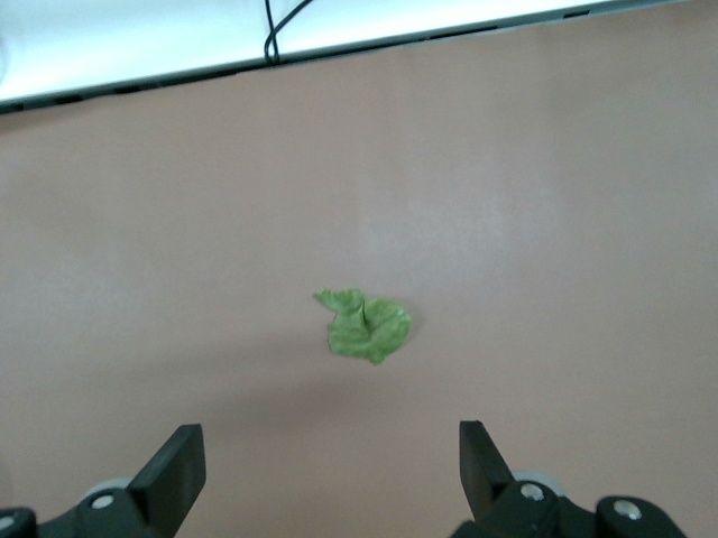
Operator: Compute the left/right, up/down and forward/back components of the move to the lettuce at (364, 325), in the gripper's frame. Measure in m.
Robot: Move 0.018 m right, 0.065 m down and 0.428 m forward.
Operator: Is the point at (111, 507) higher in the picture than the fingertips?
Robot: No.
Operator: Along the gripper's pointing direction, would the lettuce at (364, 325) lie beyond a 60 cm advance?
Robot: No
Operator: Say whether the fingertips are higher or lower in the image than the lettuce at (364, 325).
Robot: The fingertips are lower in the image.
